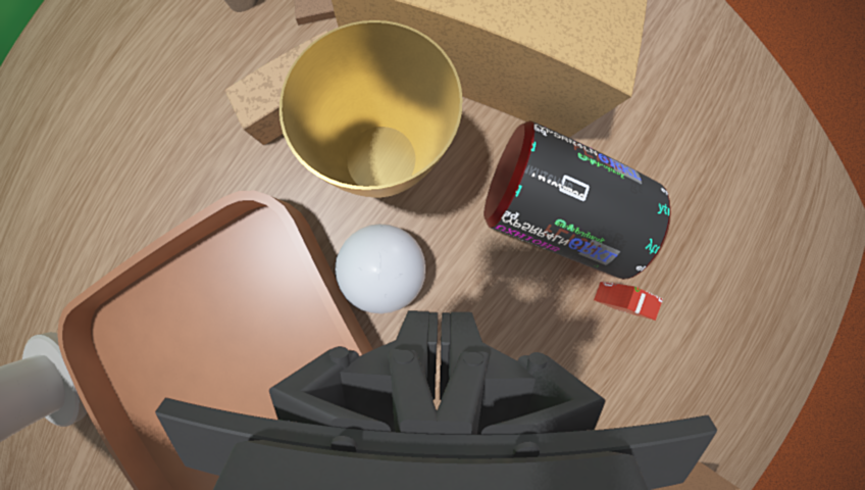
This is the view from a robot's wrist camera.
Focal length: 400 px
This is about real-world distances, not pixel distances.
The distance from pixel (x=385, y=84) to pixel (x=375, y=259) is 4.0 inches.
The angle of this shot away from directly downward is 5°.
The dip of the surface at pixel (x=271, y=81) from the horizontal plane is 0°.
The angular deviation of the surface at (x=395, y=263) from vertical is 68°.
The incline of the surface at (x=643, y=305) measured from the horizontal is 0°.
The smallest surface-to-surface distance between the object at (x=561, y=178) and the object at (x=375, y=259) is 1.8 inches.
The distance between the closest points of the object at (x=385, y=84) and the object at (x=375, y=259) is 0.7 inches.
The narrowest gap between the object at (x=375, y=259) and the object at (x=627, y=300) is 5.3 inches.
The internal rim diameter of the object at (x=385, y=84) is 3.0 inches.
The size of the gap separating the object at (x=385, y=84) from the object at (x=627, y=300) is 6.1 inches.
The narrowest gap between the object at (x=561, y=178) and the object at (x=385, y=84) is 1.7 inches.
